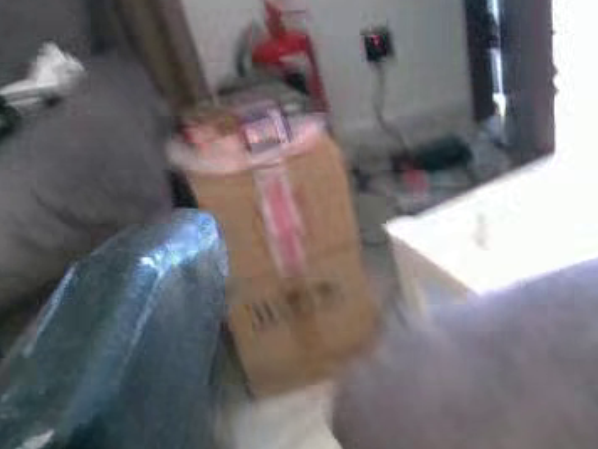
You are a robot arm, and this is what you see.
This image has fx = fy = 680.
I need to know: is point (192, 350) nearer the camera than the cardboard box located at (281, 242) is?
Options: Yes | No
Yes
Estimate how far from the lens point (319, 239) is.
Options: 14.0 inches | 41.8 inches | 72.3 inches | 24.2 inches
41.8 inches
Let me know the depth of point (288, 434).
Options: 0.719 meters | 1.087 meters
1.087 meters
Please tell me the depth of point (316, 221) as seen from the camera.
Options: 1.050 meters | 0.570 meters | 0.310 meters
1.050 meters
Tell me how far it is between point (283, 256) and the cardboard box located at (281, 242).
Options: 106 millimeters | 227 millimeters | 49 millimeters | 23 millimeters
23 millimeters
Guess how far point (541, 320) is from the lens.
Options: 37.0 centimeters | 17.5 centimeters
37.0 centimeters
